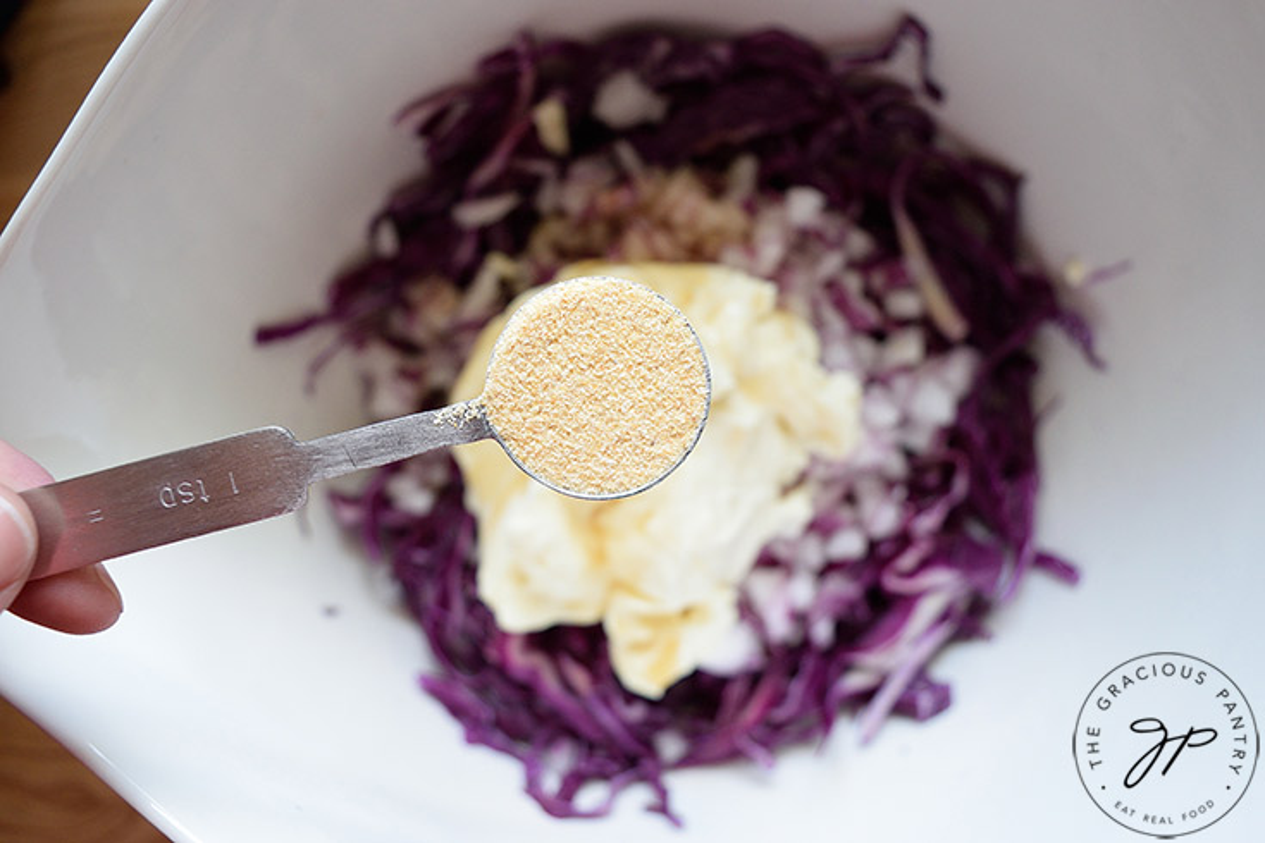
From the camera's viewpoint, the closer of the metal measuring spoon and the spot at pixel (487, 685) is the metal measuring spoon.
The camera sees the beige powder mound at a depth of 22 cm.
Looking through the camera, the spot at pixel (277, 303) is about 27 cm away.
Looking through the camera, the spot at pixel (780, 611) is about 28 cm away.
